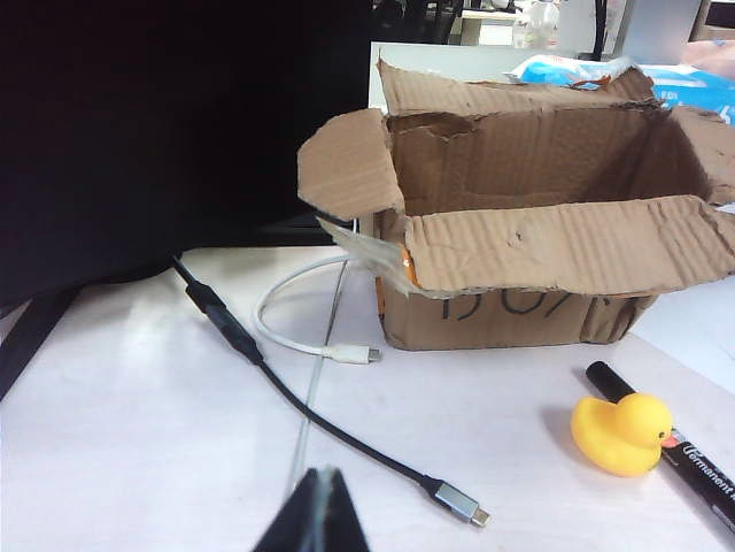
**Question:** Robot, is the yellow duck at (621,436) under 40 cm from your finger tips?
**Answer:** yep

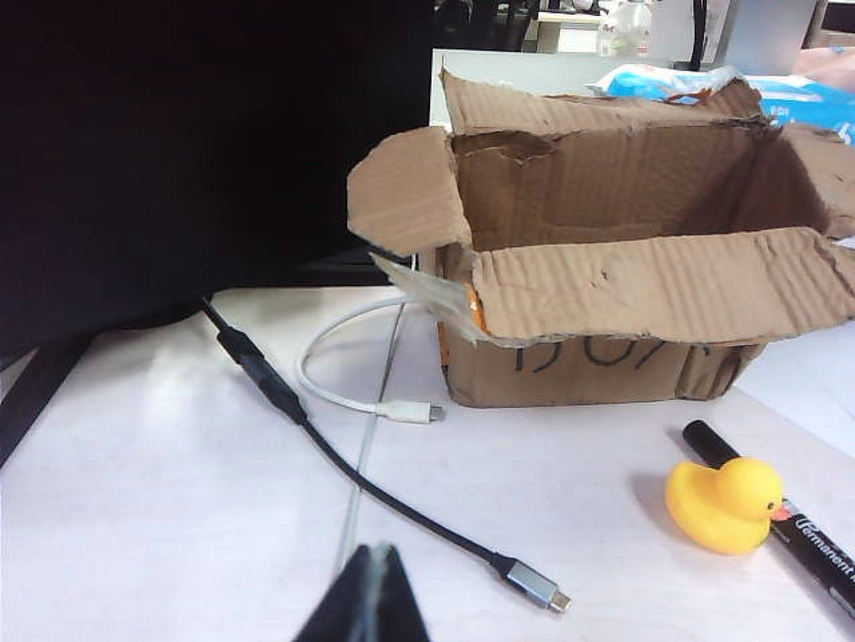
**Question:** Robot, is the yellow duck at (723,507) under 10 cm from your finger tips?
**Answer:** nope

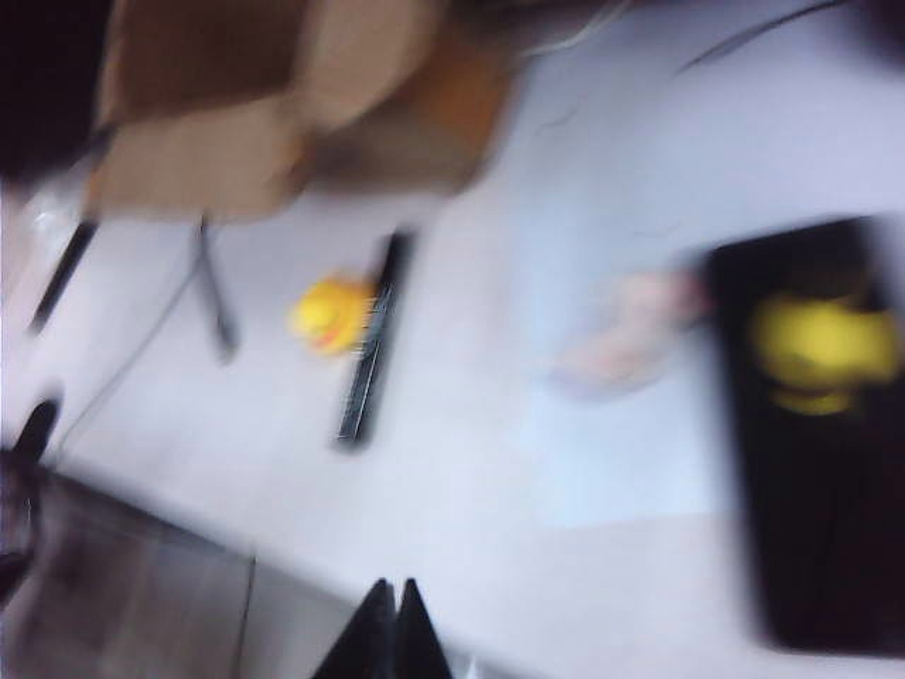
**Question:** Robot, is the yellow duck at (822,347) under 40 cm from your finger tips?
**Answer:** yep

